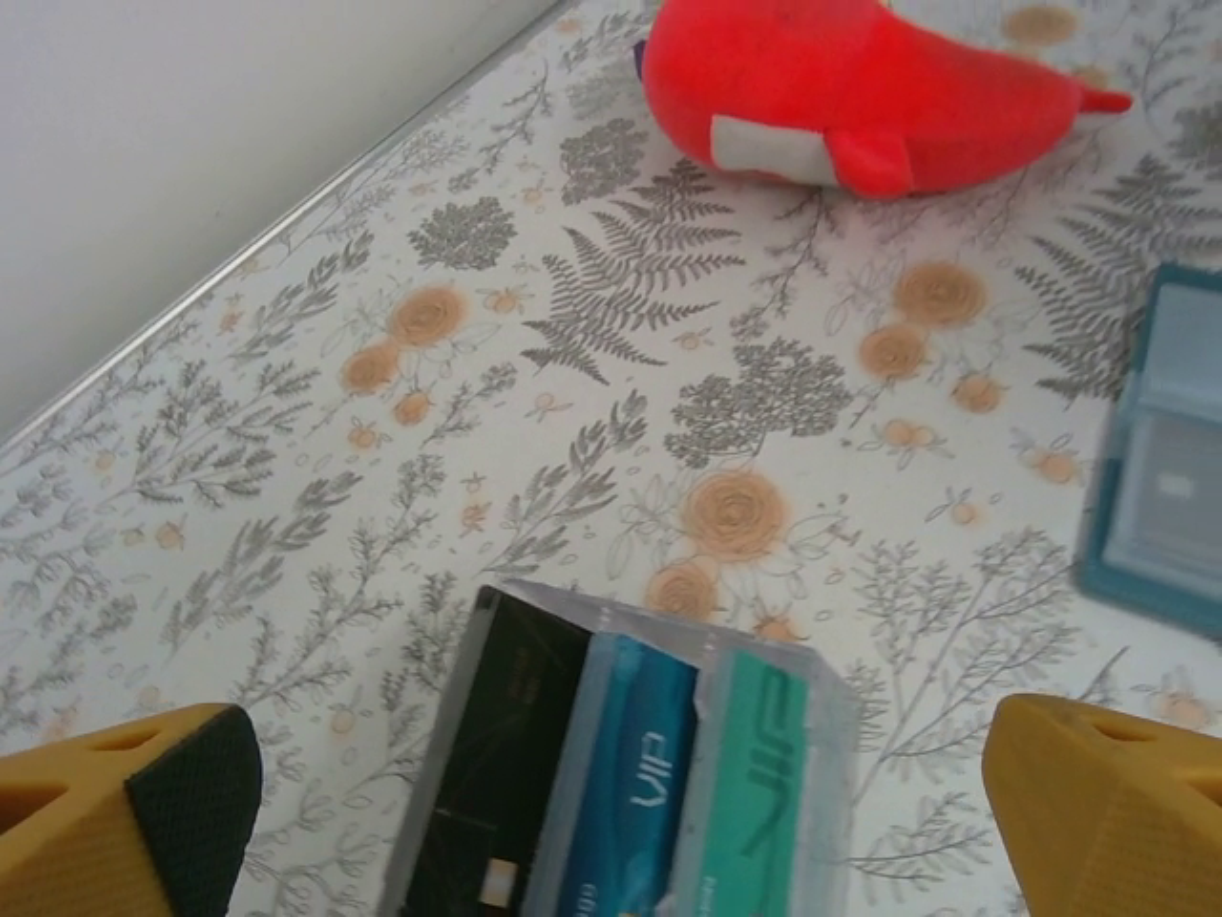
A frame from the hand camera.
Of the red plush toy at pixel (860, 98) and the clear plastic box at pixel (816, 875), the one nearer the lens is the clear plastic box.
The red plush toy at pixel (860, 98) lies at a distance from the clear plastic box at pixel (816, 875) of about 308 millimeters.
